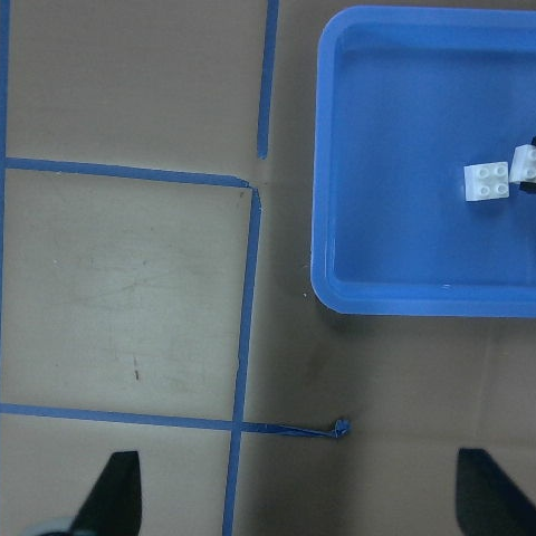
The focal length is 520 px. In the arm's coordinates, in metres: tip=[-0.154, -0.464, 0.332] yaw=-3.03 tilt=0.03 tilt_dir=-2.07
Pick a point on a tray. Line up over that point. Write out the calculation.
Tray: pixel (430, 92)
Spot straight below the gripper: (270, 299)
Error right in the image: about 0.149 m
Error up in the image: about 0.190 m
Image right, in the arm's axes = (cos(yaw), sin(yaw)) = (cos(-3.03), sin(-3.03)) = (-0.994, -0.111)
Image up, in the arm's axes = (-sin(yaw), cos(yaw)) = (0.111, -0.994)
Move = error right * image right + error up * image up = 0.149 * (-0.994, -0.111) + 0.190 * (0.111, -0.994) = (-0.127, -0.205) m
Target = tip + move = (-0.154, -0.464) + (-0.127, -0.205) = (-0.281, -0.669) m
Length of the move = sqrt((-0.127)^2 + (-0.205)^2) = 0.241 m
Lined up to begin with (within 0.02 m)? 0.241 >= 0.02, so no
